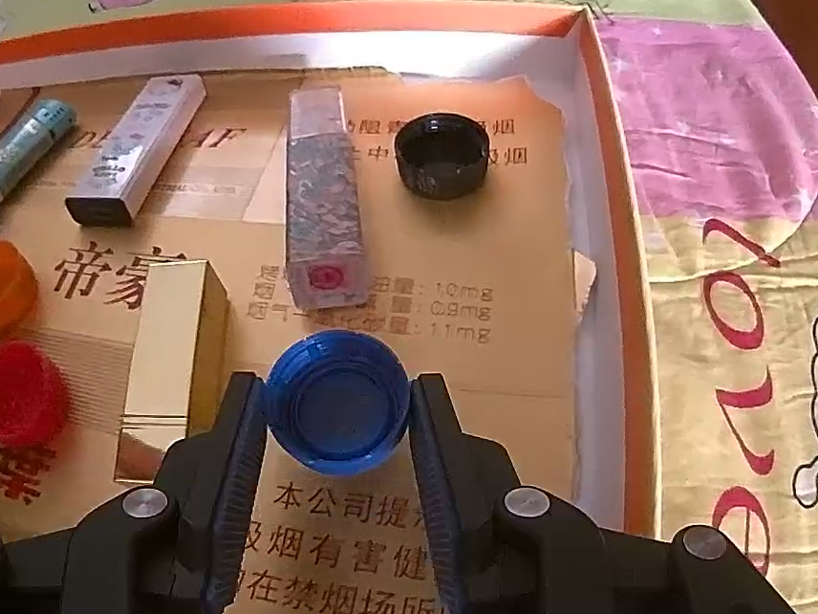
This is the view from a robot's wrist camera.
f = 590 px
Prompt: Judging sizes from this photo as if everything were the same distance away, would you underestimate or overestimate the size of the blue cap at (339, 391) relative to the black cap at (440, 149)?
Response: overestimate

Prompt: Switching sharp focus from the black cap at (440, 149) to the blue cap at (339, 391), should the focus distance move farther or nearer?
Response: nearer

